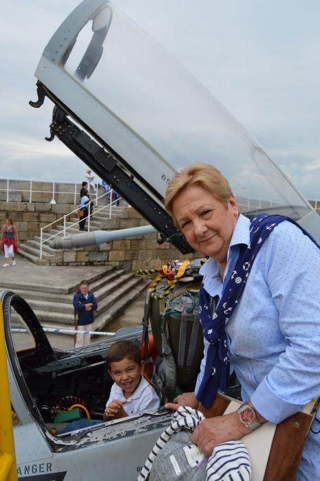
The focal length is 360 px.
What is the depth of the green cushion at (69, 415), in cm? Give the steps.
Endpoints: (54, 418), (80, 413)
Real size ≈ 19.4 cm
Size in pixels = √((80 − 54)² + (418 − 413)²) = 26 px
Depth = focal length × real size / size in pixels = 360 × 19.4 / 26 = 268.6 cm
